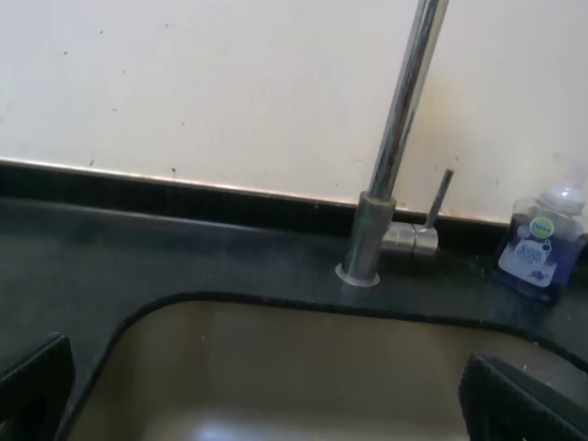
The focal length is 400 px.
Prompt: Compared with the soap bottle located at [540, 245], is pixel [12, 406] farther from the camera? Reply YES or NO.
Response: NO

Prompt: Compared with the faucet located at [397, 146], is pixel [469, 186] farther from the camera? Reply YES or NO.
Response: YES

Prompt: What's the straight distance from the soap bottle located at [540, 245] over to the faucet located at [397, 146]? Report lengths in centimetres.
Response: 21.5 centimetres

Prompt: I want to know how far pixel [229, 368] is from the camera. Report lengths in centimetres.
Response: 41.6 centimetres

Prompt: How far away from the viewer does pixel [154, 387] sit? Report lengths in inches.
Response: 14.6 inches

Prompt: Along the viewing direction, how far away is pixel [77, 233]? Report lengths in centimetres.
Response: 43.4 centimetres

